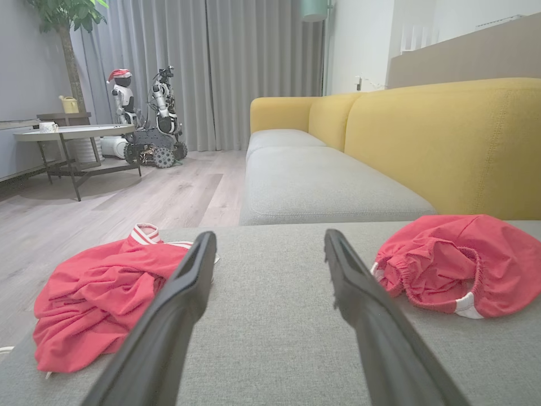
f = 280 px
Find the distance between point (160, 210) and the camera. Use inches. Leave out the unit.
66.5

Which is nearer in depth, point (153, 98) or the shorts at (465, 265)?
shorts at (465, 265)

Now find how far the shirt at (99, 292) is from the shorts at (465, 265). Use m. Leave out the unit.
0.419

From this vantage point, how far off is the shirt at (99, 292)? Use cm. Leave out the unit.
28.9

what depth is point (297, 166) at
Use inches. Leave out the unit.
43.7

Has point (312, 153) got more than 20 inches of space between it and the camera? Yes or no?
yes

